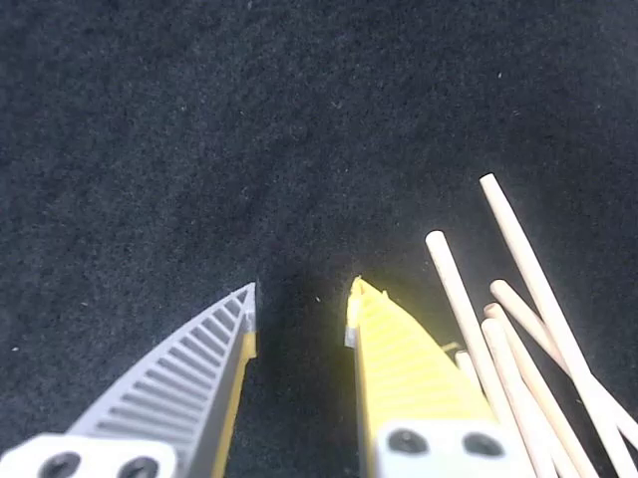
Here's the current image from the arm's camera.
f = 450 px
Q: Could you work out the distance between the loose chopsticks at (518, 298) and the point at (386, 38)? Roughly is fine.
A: 9 centimeters
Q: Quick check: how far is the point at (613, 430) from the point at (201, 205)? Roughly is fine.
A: 14 centimeters
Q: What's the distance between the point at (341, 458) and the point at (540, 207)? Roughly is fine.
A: 10 centimeters
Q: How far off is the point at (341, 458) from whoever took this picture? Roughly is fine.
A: 14 centimeters
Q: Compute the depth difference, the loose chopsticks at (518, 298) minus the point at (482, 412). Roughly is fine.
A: 6 centimeters
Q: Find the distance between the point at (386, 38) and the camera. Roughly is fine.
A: 14 centimeters
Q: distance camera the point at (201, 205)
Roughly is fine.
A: 14 centimeters
